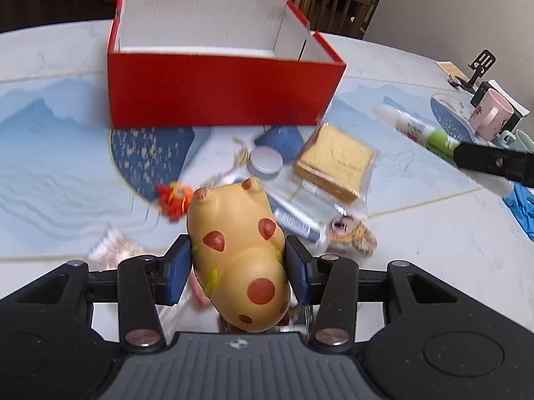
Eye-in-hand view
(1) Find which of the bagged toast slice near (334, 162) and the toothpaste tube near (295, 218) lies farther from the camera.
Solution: the bagged toast slice
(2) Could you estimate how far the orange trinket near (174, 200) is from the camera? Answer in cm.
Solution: 30.5 cm
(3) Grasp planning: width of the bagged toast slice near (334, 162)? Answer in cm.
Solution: 8.8 cm
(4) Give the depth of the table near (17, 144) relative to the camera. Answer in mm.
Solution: 321 mm
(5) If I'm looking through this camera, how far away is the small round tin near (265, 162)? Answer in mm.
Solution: 364 mm
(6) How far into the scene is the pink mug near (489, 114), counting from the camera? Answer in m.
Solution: 0.513 m
